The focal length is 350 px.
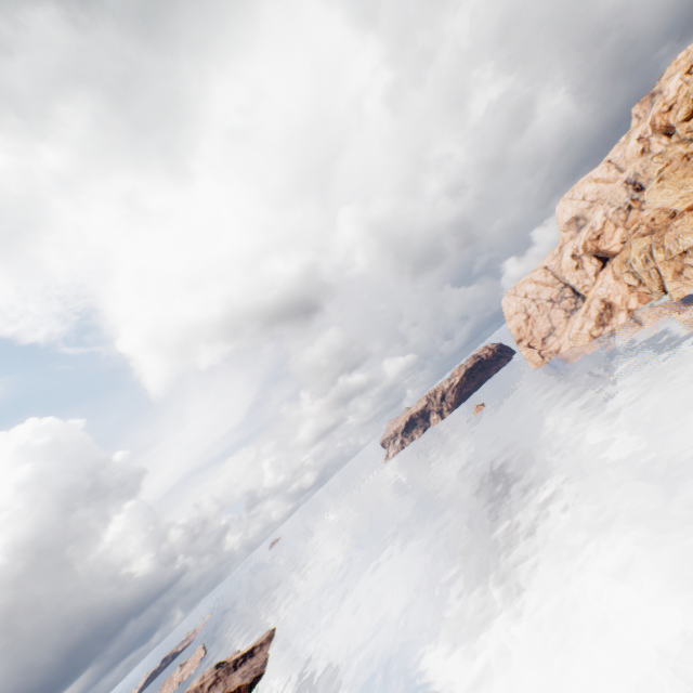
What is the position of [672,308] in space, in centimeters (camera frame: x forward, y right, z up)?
(7988, 7526, 886)

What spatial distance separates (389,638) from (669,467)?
4792cm

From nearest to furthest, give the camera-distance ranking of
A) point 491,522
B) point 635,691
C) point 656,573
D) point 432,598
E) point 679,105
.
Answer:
point 635,691 → point 656,573 → point 432,598 → point 491,522 → point 679,105

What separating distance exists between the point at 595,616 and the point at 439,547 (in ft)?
127

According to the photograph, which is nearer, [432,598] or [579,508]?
[579,508]

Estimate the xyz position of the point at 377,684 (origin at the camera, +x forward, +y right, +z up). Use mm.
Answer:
(48844, 4350, -47699)

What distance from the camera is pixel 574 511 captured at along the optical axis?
4775 cm

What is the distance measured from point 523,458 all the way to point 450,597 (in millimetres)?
33310

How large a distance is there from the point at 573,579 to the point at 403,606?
1307 inches

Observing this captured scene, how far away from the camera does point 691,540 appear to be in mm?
32344

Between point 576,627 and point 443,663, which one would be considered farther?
point 443,663

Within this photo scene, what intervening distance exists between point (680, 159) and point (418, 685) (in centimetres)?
11153

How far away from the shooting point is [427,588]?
196ft

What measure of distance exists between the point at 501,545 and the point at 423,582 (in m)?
17.5

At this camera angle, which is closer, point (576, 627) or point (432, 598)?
point (576, 627)

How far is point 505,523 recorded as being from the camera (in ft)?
191

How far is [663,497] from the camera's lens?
38688 millimetres

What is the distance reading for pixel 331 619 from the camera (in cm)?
7912

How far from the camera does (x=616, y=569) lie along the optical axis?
35.8 m

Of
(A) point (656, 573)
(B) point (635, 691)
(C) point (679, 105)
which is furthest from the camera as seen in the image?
(C) point (679, 105)

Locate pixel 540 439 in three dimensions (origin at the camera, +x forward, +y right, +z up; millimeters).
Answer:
(75062, 42105, -20056)

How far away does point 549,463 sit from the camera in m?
63.6

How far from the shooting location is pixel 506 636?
129ft
